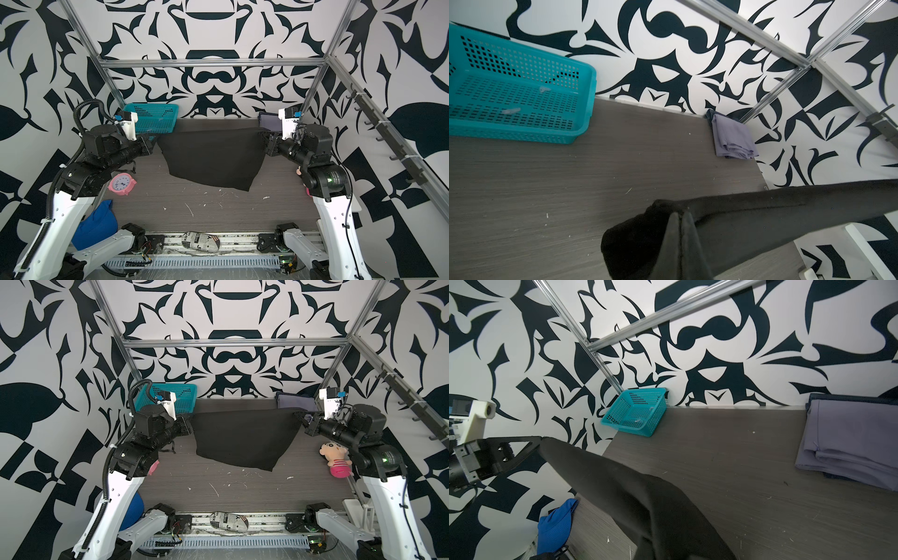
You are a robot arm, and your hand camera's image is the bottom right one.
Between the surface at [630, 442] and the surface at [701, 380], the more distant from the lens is the surface at [630, 442].
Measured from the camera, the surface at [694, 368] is 66.7 cm away.
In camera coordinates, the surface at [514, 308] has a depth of 61.5 cm.
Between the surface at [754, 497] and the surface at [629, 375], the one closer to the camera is the surface at [754, 497].
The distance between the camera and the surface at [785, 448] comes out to 48.2 cm.
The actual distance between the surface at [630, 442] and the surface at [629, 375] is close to 35.0 cm.
